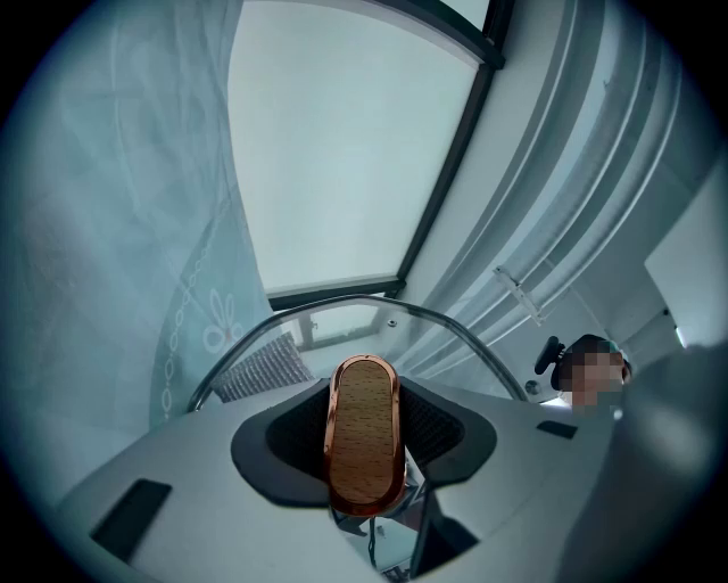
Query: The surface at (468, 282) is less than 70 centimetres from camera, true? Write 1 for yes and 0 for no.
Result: 0
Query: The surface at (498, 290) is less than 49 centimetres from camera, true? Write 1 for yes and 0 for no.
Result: 0
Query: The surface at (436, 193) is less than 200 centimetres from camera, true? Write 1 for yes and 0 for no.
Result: 1
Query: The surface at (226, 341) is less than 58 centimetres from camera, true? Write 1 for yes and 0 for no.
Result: 1
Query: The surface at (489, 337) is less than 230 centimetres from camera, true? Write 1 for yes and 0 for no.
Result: 1
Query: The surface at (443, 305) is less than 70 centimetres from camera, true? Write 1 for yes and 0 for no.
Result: 0
